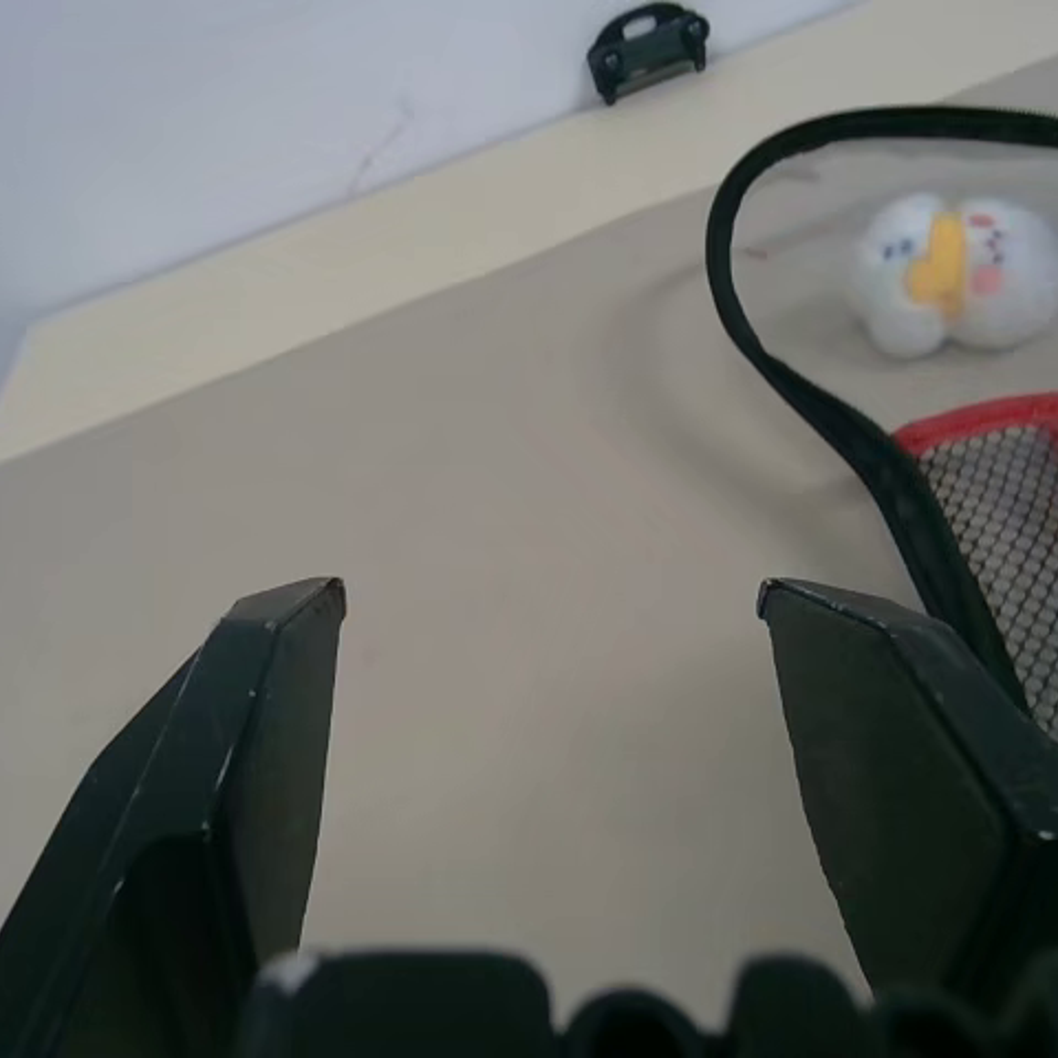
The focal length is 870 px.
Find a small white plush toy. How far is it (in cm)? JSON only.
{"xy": [977, 274], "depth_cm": 25.5}
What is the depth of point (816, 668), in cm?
9.1
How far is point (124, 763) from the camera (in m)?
0.066
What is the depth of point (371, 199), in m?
0.598
